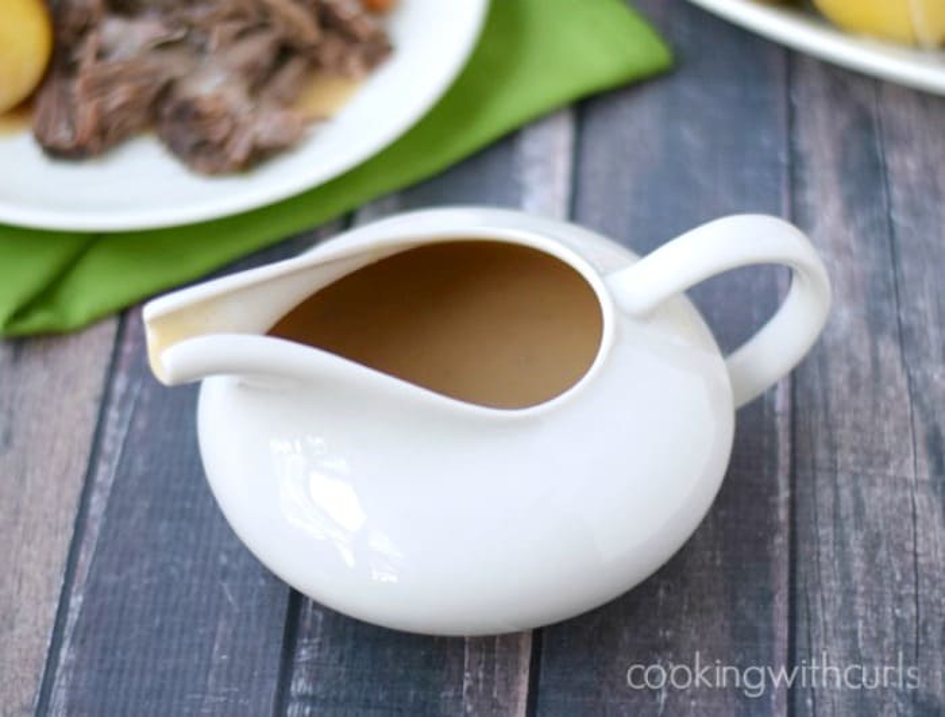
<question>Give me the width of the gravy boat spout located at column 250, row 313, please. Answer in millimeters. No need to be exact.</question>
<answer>approx. 28 millimetres</answer>
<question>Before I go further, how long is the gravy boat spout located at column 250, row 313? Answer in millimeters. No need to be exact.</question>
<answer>approx. 75 millimetres</answer>
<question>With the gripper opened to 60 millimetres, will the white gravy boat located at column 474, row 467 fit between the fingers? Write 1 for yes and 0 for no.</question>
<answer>0</answer>
